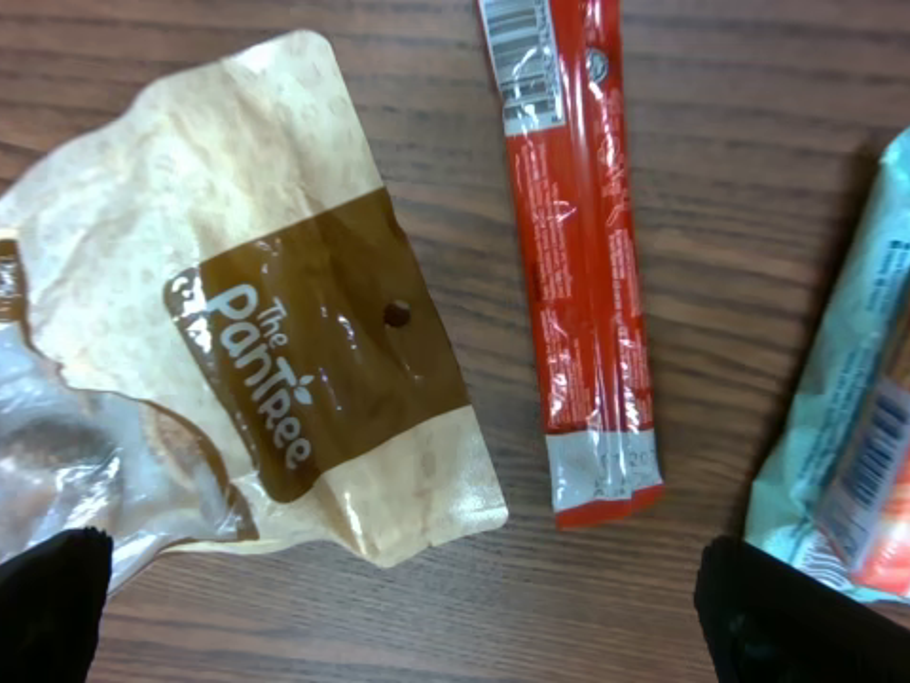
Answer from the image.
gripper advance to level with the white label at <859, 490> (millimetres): 43
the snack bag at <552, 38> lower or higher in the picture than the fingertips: higher
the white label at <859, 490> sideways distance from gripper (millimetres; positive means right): 105
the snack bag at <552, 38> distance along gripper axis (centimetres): 8.9
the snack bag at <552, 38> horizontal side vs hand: right
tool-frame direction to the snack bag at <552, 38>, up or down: up
